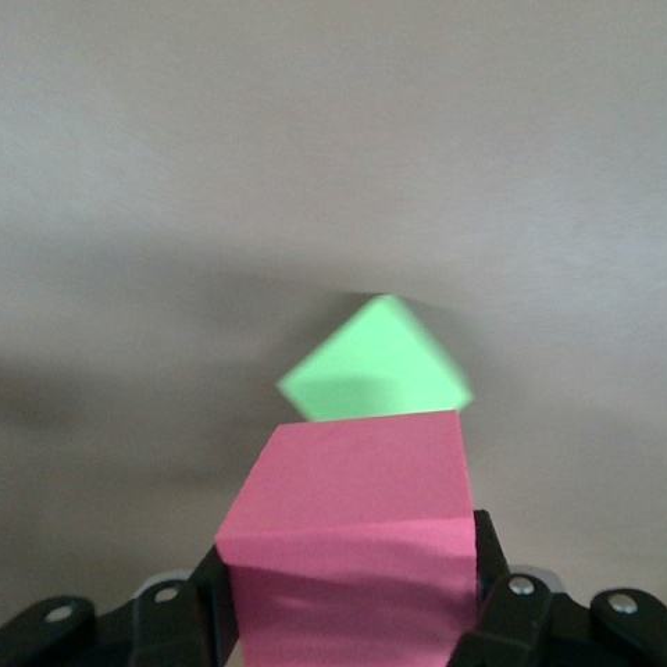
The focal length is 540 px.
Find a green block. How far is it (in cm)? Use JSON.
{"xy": [381, 367], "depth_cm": 22.9}
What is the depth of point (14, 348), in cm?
29.7
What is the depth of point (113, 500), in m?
0.308
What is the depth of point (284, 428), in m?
0.171
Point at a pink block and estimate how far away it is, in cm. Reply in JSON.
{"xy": [346, 535], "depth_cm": 11.5}
